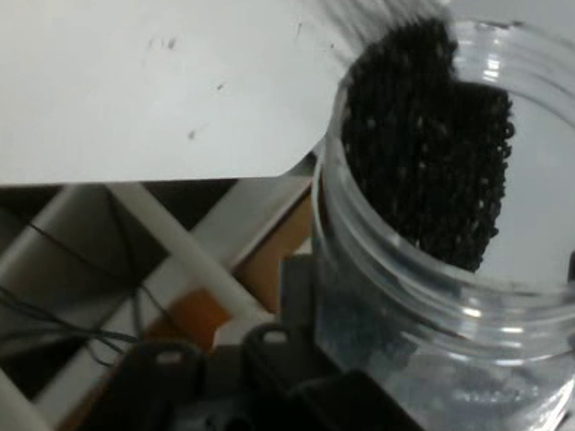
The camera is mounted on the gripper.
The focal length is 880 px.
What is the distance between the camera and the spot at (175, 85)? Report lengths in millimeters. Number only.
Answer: 517
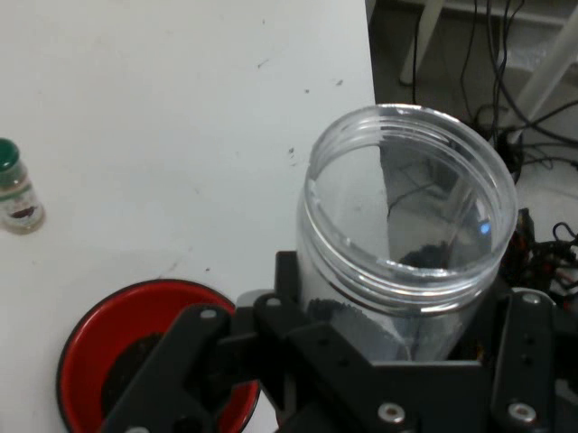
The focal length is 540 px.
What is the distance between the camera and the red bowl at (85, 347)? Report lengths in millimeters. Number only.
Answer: 441
